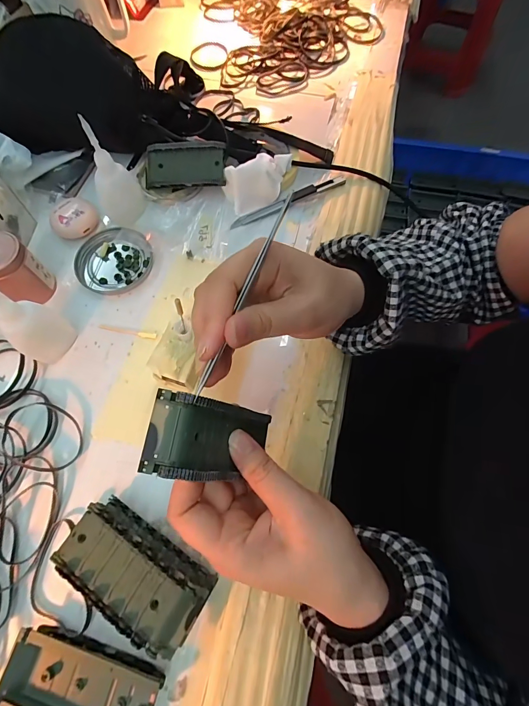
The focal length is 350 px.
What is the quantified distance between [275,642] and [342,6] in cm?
79.4

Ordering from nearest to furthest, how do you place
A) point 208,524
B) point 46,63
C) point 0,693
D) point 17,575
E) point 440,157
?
point 208,524
point 0,693
point 17,575
point 46,63
point 440,157

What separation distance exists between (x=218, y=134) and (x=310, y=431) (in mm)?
333

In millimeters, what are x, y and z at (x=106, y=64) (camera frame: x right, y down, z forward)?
(-174, -318, 341)

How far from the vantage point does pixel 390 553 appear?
0.25 metres

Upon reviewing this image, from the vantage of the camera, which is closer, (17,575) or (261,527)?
(261,527)

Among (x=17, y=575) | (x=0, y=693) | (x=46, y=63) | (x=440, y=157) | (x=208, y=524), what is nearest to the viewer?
(x=208, y=524)

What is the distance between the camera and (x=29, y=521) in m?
0.28

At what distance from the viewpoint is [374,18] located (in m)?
0.50

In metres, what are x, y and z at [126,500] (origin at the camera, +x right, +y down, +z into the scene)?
(-0.110, 0.114, 0.277)

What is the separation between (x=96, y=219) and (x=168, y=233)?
0.08 metres

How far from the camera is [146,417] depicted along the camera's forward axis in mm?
301

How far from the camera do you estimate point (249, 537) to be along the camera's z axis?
203mm

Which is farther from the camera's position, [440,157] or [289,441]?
[440,157]

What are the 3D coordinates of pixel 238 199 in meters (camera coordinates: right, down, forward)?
(-0.030, -0.170, 0.364)

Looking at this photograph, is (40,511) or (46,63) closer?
(40,511)

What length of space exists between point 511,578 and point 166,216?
0.51 meters

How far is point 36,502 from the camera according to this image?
0.28m

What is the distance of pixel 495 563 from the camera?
0.38 m

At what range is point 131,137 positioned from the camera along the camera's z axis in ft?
1.20

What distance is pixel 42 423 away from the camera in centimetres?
29.1

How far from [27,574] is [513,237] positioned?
472 millimetres

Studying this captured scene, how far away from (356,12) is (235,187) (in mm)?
423
